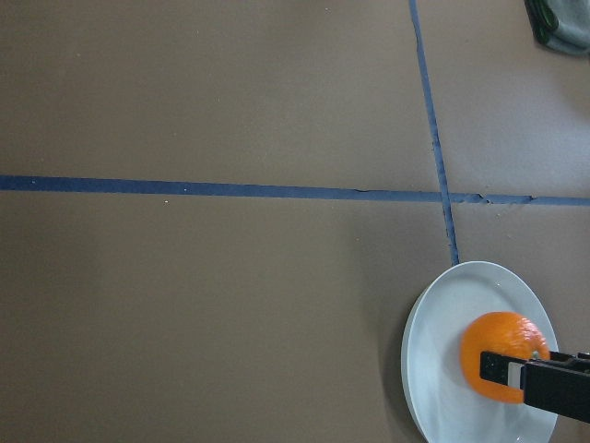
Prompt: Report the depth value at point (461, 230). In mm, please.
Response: 428 mm.

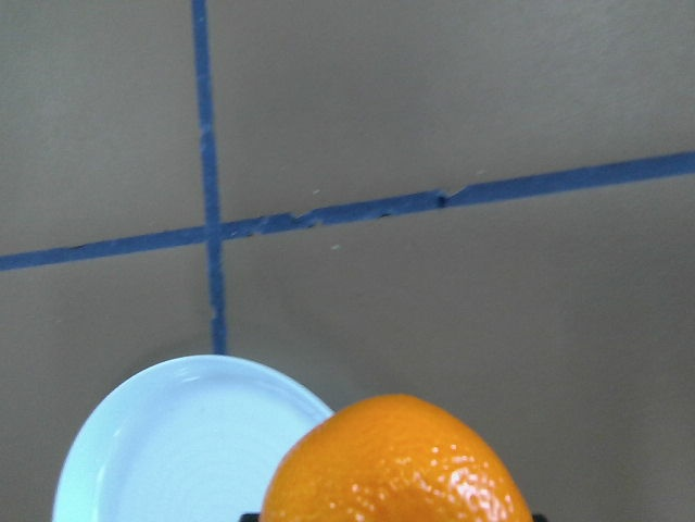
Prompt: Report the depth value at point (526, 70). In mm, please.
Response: 242 mm.

